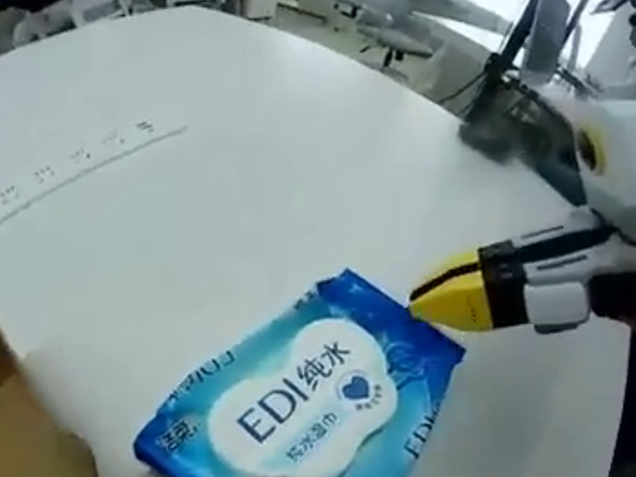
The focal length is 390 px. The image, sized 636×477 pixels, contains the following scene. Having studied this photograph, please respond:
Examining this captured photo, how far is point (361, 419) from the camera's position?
17.9cm

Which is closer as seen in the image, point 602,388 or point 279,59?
point 602,388

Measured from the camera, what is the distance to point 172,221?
1.001 ft

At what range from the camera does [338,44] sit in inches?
125.24

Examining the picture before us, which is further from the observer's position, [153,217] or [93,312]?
[153,217]

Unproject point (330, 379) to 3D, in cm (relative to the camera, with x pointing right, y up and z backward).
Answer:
(0.7, -7.5, -19.4)

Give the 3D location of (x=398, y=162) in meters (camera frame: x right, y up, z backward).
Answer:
(0.098, 0.095, -0.460)

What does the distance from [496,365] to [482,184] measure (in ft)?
0.93

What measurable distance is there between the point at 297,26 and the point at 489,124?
341.2 centimetres

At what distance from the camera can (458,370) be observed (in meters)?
0.27

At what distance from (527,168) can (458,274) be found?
1.689 ft

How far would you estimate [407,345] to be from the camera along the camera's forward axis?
8.60 inches

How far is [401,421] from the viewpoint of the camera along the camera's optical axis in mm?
182

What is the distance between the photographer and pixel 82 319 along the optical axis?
0.735ft

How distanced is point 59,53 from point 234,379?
2.353 ft

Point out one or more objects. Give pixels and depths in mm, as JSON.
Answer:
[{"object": "white table", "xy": [163, 206], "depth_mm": 314}, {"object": "wipes pack", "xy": [308, 410], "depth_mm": 179}]

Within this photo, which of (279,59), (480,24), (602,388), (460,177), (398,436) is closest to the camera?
(398,436)

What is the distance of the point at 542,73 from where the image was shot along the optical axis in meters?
0.73
